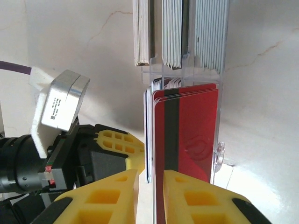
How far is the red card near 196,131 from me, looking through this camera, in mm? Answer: Close to 106 mm.
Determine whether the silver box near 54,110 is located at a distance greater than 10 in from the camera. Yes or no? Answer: No
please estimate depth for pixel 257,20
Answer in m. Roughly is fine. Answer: Estimated at 0.16 m.
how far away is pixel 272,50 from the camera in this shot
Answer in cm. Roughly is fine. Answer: Roughly 15 cm.
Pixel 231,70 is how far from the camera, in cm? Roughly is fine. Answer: 18 cm from the camera.
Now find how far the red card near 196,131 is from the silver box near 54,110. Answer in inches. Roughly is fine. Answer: The distance is about 4 in.
